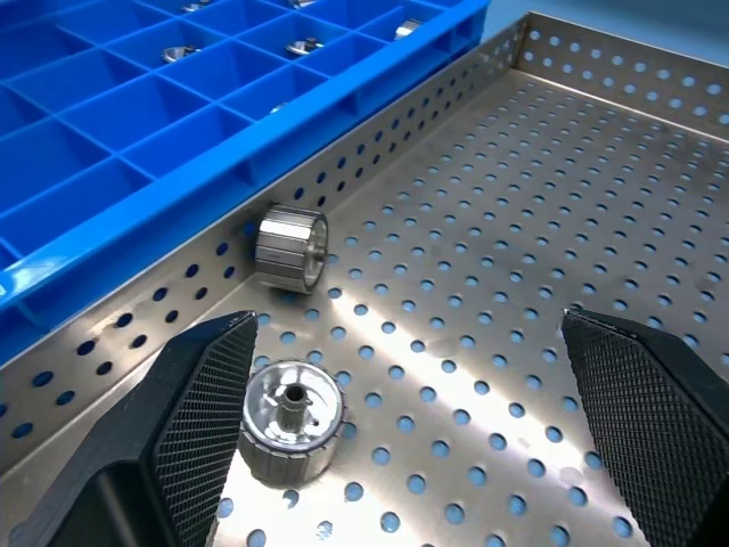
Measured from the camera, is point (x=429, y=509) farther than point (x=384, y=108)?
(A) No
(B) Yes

(A)

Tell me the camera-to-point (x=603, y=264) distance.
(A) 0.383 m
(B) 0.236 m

(B)

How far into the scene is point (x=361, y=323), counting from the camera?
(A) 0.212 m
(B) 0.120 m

(A)

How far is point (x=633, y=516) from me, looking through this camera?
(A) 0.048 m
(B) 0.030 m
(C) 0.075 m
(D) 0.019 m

(C)

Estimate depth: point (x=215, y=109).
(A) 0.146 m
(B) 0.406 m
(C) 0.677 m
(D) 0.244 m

(D)

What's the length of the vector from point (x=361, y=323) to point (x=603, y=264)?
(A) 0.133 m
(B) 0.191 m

(A)

